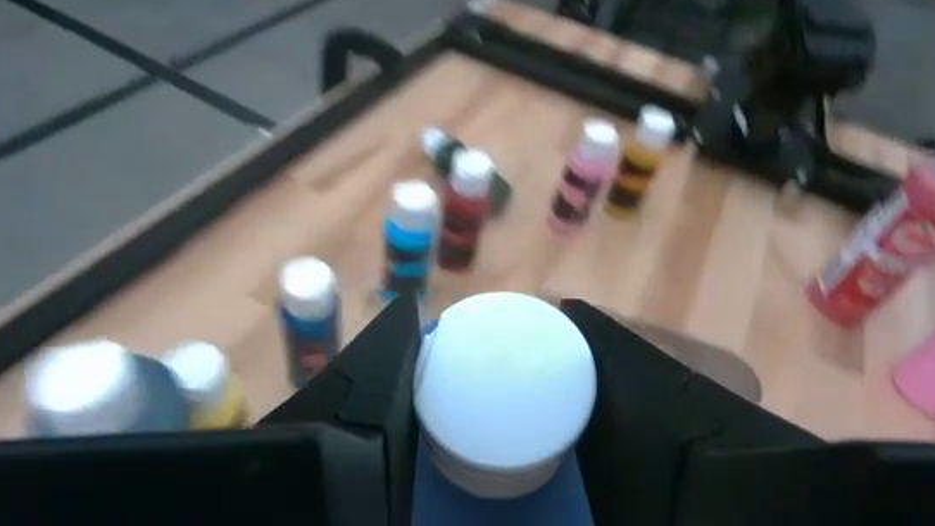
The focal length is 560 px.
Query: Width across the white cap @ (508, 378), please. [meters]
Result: about 0.025m
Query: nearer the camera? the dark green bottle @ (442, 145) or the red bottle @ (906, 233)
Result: the red bottle
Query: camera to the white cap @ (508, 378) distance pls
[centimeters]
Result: about 8.1cm
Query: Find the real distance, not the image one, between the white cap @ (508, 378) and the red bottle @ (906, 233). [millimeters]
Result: about 443mm
